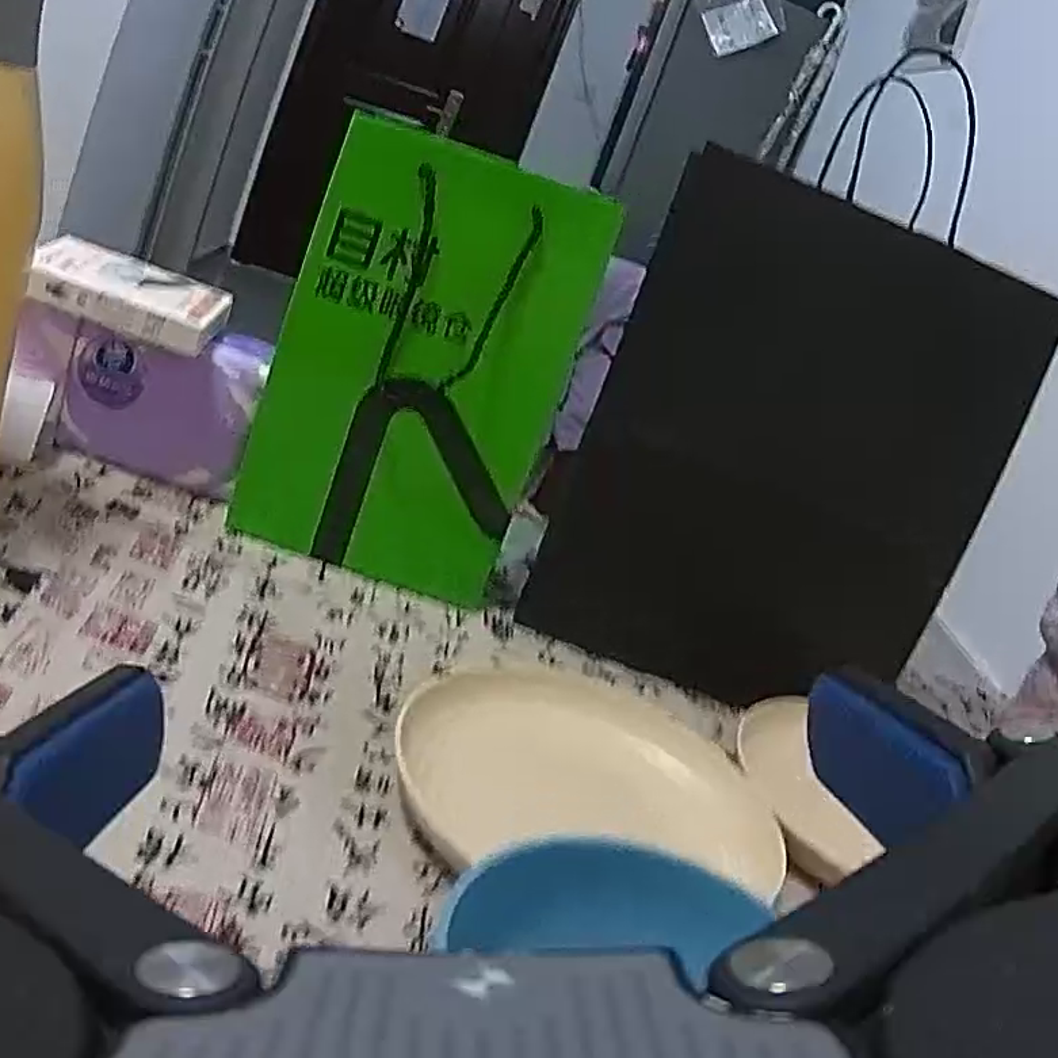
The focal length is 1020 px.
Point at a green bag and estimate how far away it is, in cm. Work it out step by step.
Pixel: (424, 365)
Edge pixels: (349, 569), (490, 157)
Apparent span = sqrt((490 - 349)^2 + (569 - 157)^2) = 435 px
Real span ≈ 28.2 cm
Distance = focal length * real span / apparent span = 1020 * 28.2 / 435 = 66.1 cm
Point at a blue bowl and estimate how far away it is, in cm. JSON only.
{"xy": [602, 900], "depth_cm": 35.4}
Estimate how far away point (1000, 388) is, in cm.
59.7
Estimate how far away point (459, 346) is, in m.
0.630
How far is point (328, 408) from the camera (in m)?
0.641
